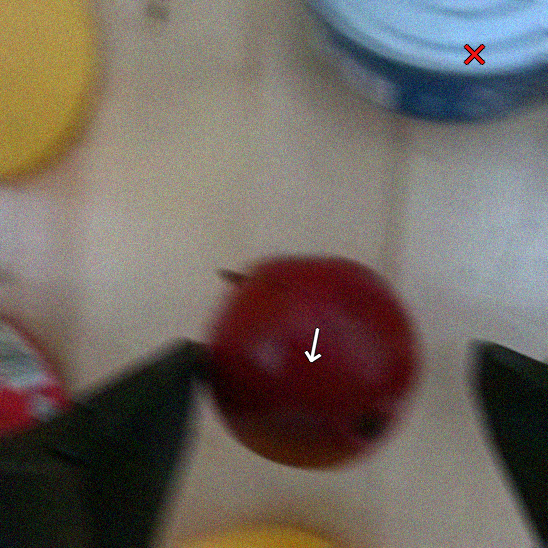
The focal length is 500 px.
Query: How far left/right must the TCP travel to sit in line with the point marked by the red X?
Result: 2.8 cm right.
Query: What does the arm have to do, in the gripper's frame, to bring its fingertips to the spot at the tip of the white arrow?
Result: 0.7 cm left, then 1.0 cm up, then 1.6 cm back.
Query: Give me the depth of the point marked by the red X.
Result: 10.5 cm.
